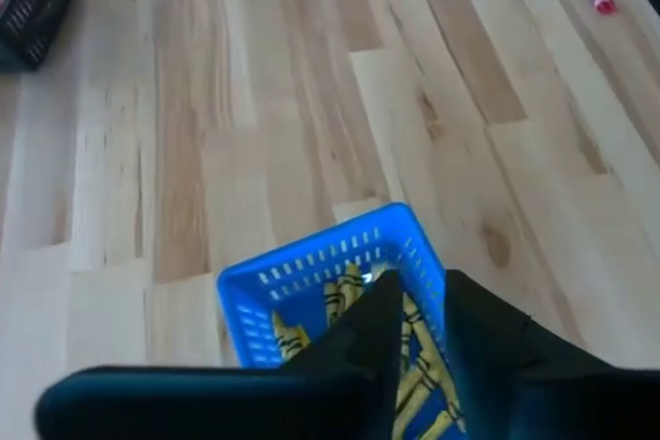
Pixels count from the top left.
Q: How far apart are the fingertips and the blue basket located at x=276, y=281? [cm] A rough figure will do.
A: It measures 15 centimetres.
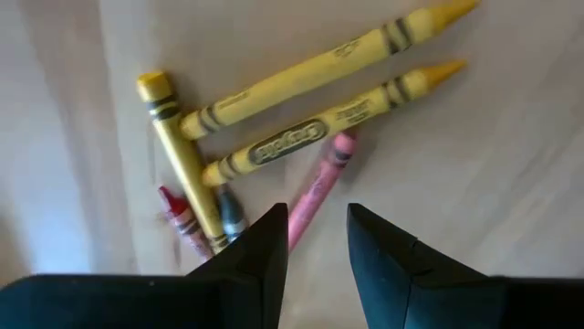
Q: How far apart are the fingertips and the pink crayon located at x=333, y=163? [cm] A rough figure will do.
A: It measures 2 centimetres.
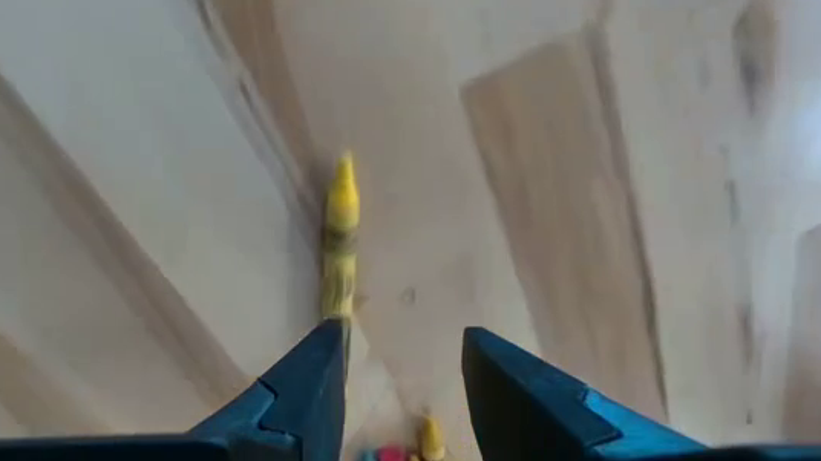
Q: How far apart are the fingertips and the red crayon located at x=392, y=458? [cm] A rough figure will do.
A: It measures 9 centimetres.
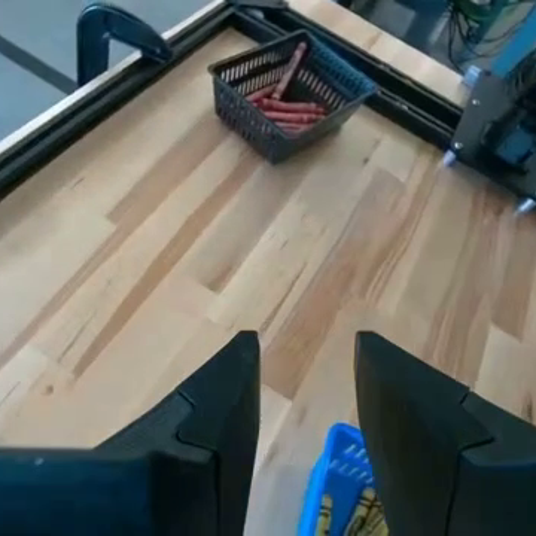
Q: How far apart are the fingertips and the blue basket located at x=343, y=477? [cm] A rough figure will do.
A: It measures 25 centimetres.
